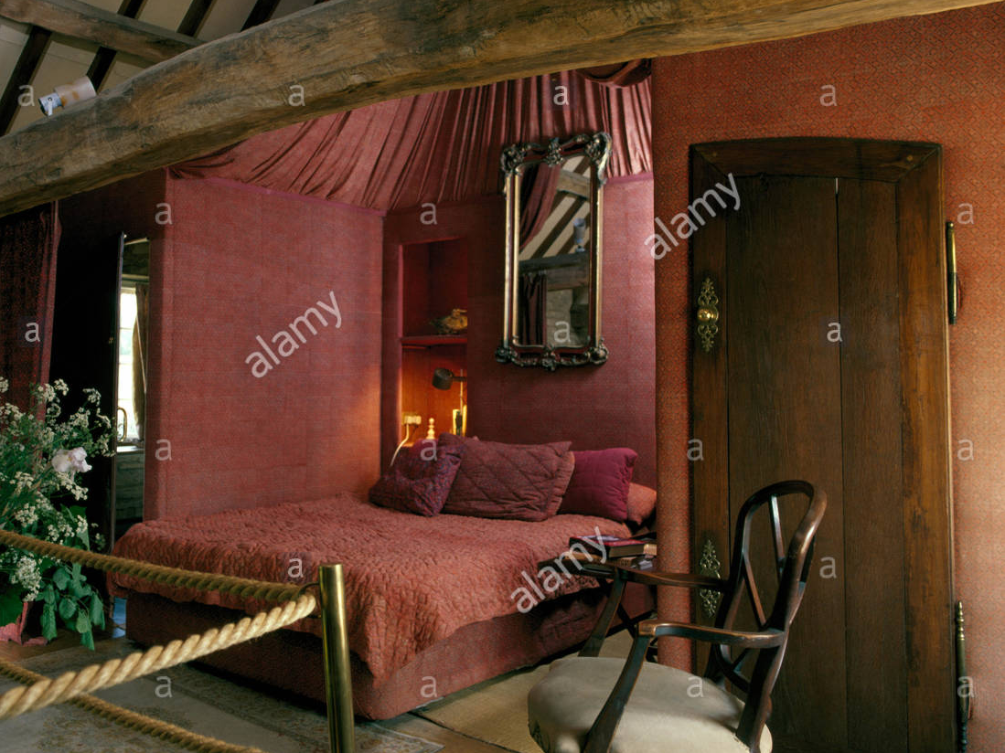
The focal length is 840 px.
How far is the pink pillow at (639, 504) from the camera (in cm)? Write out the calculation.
Opposite edges: (639, 484), (639, 526)
Actual size ≈ 21.7 cm
Size in pixels = 526 − 484 = 42 px
Depth = focal length × actual size ÷ size in pixels = 840 × 21.7 ÷ 42 = 434.0 cm
